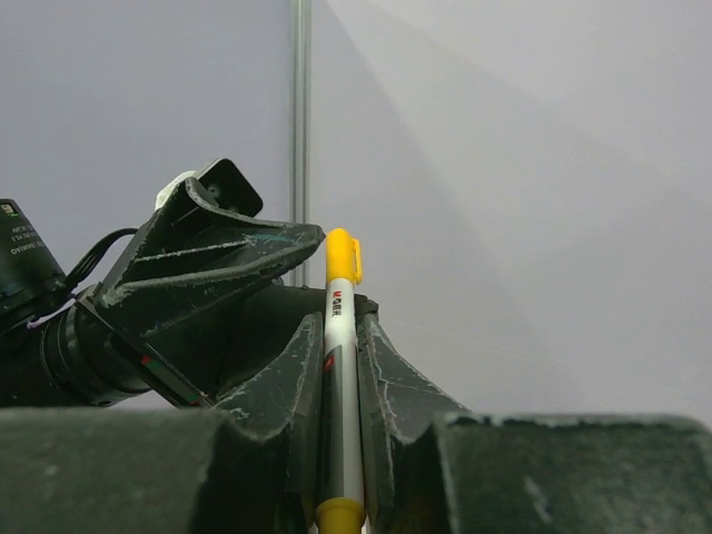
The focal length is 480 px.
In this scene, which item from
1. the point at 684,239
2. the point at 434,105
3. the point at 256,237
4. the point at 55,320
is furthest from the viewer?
the point at 434,105

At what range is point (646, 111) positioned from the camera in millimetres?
626

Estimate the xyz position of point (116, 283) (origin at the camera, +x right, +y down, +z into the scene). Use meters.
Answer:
(-0.094, 0.006, 0.186)

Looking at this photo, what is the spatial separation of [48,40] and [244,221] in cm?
64.3

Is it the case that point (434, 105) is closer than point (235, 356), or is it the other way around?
point (235, 356)

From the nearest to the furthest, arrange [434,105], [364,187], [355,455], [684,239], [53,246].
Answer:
[355,455]
[684,239]
[53,246]
[434,105]
[364,187]

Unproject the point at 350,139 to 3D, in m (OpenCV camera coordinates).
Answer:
(-0.010, -0.244, 0.924)

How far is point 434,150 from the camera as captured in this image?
0.819 meters

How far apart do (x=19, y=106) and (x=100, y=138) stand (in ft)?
0.346

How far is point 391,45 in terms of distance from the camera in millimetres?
843

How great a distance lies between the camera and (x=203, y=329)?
208mm

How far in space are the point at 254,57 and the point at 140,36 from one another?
21.5 centimetres

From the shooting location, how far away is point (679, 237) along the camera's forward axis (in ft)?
2.043

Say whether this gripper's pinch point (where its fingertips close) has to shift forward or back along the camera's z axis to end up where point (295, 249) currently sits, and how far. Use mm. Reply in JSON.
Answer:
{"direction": "forward", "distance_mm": 20}

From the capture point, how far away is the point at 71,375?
0.226m

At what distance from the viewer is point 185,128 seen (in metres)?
0.799

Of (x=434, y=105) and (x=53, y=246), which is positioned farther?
(x=434, y=105)

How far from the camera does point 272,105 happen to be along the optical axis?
3.057ft

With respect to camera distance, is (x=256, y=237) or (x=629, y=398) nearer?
(x=256, y=237)

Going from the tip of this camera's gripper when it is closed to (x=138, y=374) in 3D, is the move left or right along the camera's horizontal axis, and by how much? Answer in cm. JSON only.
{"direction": "left", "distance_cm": 9.4}

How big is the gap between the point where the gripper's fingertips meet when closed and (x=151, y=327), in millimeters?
84

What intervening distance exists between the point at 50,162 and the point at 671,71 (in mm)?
825

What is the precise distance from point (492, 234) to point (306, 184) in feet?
1.363

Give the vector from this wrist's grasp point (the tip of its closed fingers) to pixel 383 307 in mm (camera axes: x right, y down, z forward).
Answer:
(56, 61, 780)

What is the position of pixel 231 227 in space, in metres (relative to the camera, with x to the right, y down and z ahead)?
(-0.055, -0.017, 0.211)

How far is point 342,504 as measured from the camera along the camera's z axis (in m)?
0.086

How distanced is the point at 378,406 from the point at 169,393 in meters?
0.157
